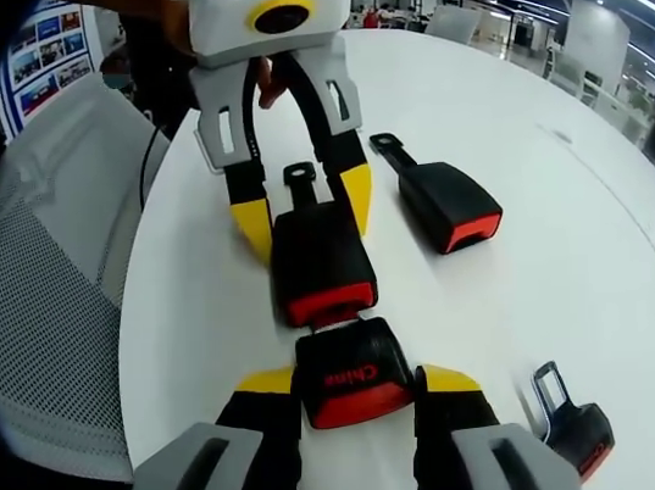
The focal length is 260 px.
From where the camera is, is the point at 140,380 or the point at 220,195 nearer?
the point at 140,380

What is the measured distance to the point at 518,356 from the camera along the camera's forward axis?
109 millimetres

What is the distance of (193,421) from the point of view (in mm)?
106

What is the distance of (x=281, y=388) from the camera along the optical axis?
0.273ft

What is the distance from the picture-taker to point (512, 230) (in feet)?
0.547

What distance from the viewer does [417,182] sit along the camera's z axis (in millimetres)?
170

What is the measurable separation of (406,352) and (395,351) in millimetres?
25

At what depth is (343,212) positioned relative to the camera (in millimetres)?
154

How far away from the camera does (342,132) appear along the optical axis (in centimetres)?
14.6

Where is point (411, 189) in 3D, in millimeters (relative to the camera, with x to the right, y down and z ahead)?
(59, -40, 173)

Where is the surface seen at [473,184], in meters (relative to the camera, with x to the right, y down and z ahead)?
(0.103, -0.044, 0.159)

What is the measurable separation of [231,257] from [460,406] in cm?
16.4

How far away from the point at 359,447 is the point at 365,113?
1.129ft

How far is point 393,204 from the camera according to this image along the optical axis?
19.4cm

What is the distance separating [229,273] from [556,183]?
13.46 inches

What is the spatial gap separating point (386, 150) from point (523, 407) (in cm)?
23.6

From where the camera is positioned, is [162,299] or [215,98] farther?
[162,299]

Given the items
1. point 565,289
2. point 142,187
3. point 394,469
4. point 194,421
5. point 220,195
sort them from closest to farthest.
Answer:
point 394,469 < point 194,421 < point 565,289 < point 220,195 < point 142,187

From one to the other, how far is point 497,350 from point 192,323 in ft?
0.614

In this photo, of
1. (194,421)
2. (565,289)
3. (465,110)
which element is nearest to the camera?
(194,421)

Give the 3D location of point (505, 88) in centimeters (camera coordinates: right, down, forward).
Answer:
(40.1, -37.5, 41.0)

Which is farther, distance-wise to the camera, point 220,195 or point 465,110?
point 465,110

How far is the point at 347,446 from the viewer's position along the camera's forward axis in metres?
0.096
